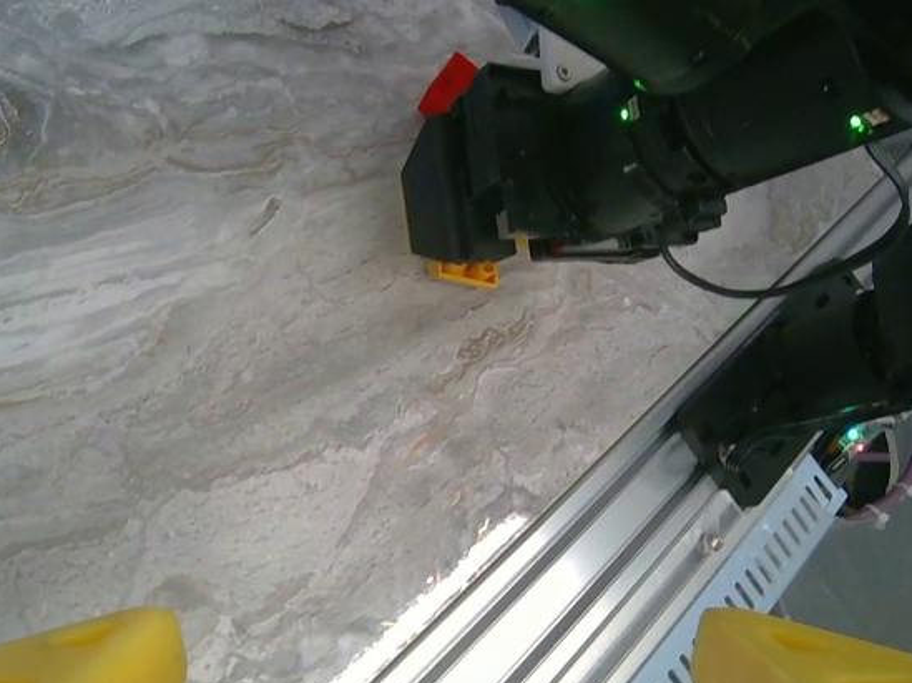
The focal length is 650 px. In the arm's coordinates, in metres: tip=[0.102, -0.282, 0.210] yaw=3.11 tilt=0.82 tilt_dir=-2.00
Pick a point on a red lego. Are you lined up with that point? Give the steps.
Red lego: pixel (449, 80)
Where the gripper would land if lowered vertically: (257, 612)
Offset right in the picture ≈ 0.072 m
Offset up in the picture ≈ 0.261 m
Picture right, in the arm's axes = (cos(yaw), sin(yaw)) = (cos(3.11), sin(3.11)) = (-1.000, 0.032)
Picture up, in the arm's axes = (-sin(yaw), cos(yaw)) = (-0.032, -1.000)
Move = offset right × picture right + offset up × picture up = 0.072 × (-1.000, 0.032) + 0.261 × (-0.032, -1.000) = (-0.080, -0.259) m
Goal = tip + move = (0.102, -0.282) + (-0.080, -0.259) = (0.022, -0.541) m
Length of the move = √((-0.080)² + (-0.259)²) = 0.271 m
Lined up (within 0.02 m)? 0.271 ≥ 0.02, so no
